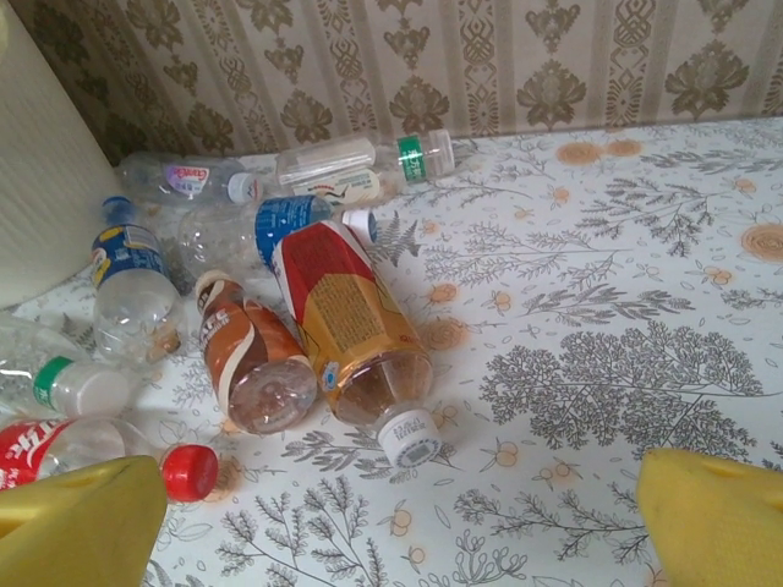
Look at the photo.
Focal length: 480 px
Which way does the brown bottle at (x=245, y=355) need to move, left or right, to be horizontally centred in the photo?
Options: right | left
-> right
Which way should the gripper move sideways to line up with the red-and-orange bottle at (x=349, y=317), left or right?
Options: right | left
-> left
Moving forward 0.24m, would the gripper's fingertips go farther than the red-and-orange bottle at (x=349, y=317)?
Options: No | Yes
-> Yes
